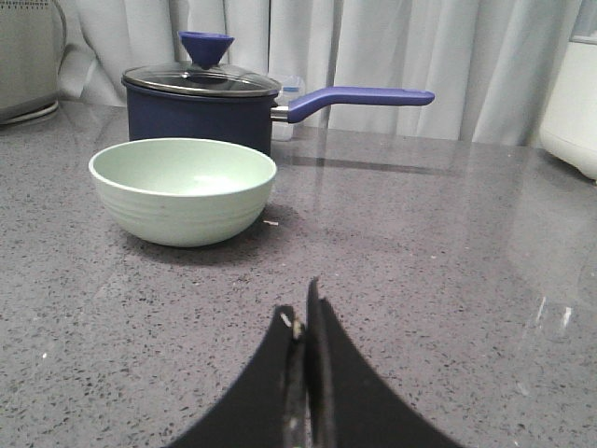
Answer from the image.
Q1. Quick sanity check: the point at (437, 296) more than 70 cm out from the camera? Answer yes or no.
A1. no

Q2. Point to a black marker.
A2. not found

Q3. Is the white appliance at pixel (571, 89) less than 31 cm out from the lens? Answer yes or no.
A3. no

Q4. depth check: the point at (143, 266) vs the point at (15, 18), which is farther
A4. point at (15, 18)

